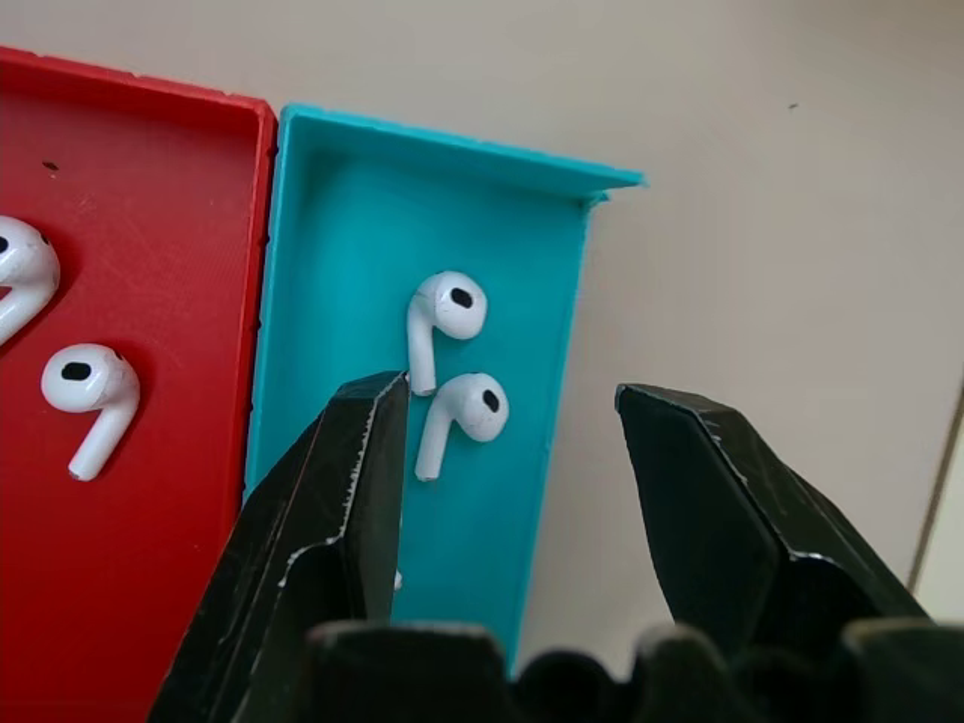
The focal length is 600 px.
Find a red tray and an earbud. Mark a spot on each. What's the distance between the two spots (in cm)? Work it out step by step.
Red tray: pixel (142, 173), depth: about 13.0 cm
Earbud: pixel (88, 377), depth: about 12.7 cm
Difference across the image: about 4.6 cm
Depth difference = 13.0 - 12.7 = 0.3 cm
Distance = sqrt(difference across the image^2 + depth difference^2) = sqrt(4.6^2 + 0.3^2) = 4.6 cm
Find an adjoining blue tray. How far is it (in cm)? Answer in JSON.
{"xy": [383, 207], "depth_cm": 14.0}
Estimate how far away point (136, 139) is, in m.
0.128
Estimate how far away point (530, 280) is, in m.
0.149
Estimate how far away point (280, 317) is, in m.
0.128
